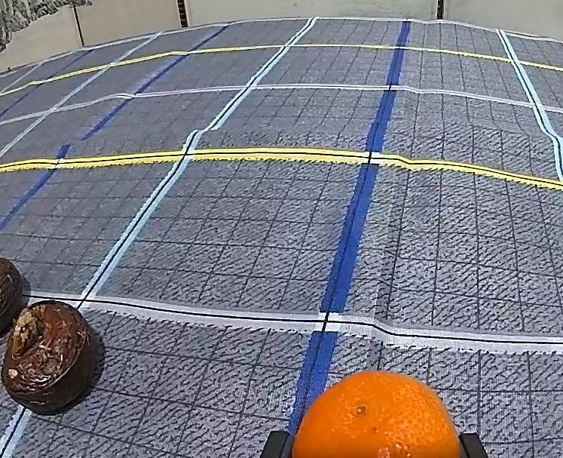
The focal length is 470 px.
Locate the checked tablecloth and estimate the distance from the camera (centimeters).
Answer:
(450, 239), 18.0 centimeters

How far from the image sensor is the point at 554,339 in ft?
0.438

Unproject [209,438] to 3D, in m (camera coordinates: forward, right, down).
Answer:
(0.127, -0.023, 0.060)

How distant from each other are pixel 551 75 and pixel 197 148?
29.6 centimetres

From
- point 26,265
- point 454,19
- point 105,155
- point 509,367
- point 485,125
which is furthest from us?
point 454,19

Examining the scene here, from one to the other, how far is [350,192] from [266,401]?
4.41 inches

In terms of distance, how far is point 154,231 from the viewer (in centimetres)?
21.2

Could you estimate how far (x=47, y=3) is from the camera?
111.2 centimetres

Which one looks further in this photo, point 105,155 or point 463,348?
point 105,155

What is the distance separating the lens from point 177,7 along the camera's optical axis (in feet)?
2.879

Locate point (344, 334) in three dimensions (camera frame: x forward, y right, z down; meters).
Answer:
(0.149, 0.021, 0.035)

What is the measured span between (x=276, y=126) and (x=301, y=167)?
0.054 meters

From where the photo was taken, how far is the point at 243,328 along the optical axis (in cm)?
15.8

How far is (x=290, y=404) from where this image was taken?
13.2 cm

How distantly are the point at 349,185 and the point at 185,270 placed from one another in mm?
86

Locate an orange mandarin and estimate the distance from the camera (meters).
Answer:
[376, 450], 0.085 meters

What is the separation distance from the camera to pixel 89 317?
0.175 m

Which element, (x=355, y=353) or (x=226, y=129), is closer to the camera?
(x=355, y=353)

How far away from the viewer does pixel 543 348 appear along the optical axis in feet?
0.431
